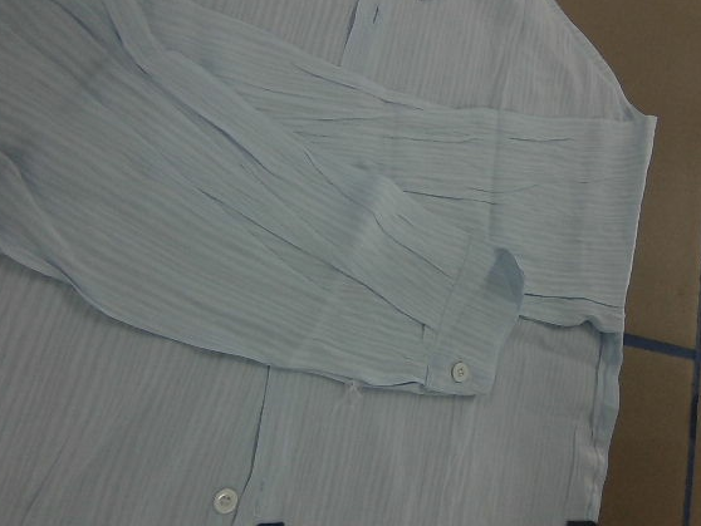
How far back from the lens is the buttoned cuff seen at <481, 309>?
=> 40.0 centimeters.
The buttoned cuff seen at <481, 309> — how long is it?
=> 10.5 centimeters.
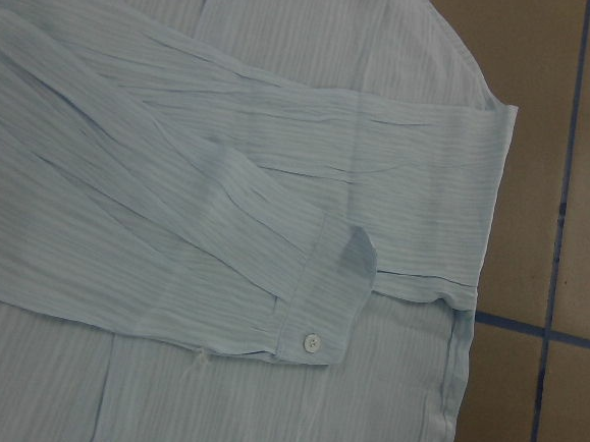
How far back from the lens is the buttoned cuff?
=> 33.9 centimeters.
